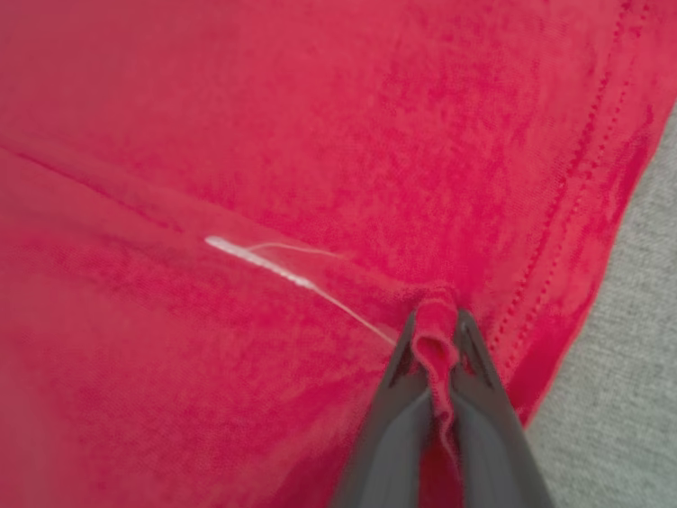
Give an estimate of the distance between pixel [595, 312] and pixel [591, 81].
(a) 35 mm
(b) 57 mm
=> (b)
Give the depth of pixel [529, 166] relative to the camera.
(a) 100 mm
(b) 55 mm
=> (a)
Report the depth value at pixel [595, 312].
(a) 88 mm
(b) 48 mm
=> (a)
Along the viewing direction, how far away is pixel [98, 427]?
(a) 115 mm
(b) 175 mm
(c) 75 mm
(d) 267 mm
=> (a)
